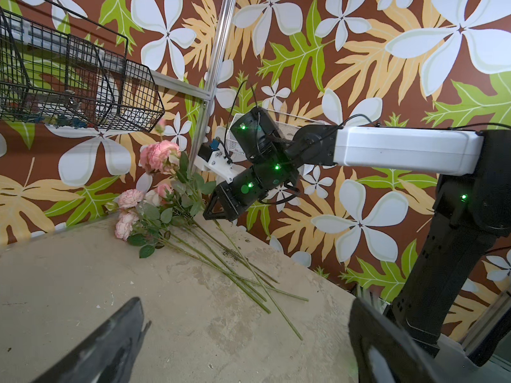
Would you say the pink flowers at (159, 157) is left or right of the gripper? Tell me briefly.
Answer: Left, judging by the image.
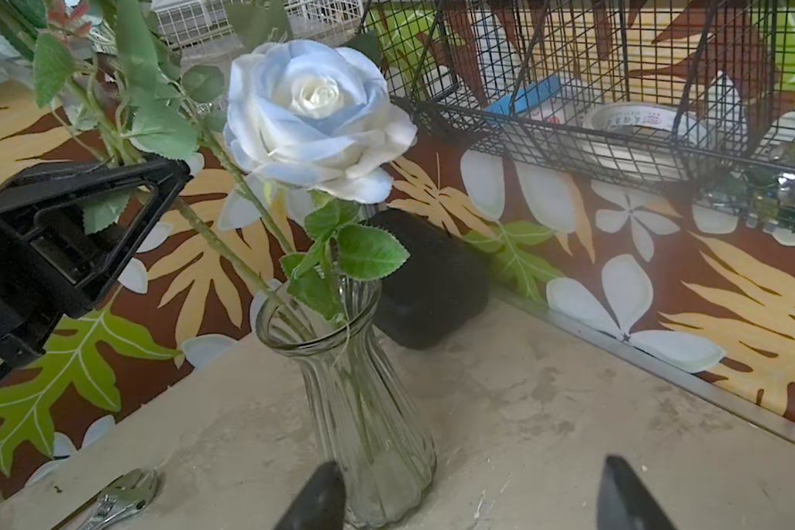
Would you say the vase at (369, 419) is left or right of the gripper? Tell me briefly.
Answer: Left, judging by the image.
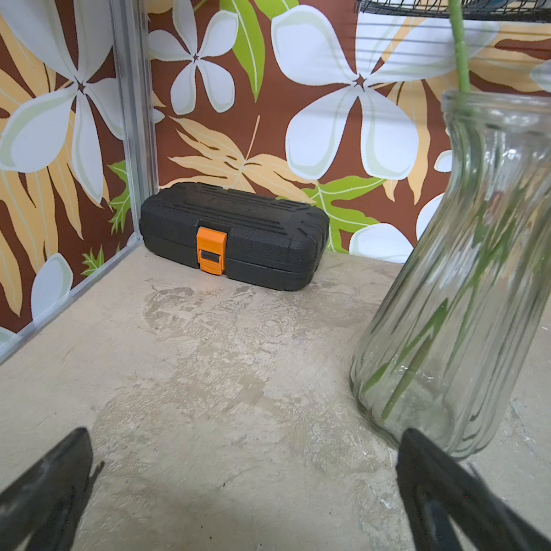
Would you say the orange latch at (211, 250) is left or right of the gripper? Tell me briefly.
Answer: Left, judging by the image.
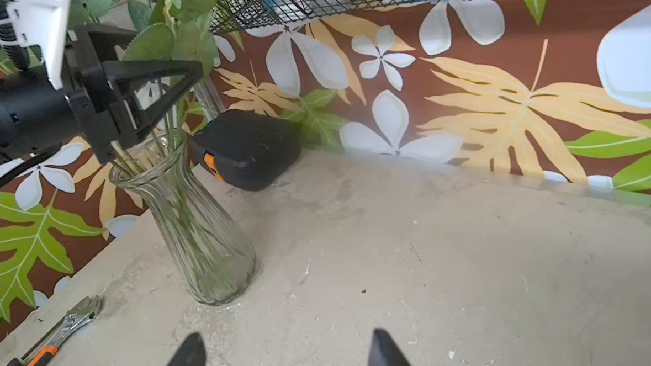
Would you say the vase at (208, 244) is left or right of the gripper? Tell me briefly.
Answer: Left, judging by the image.
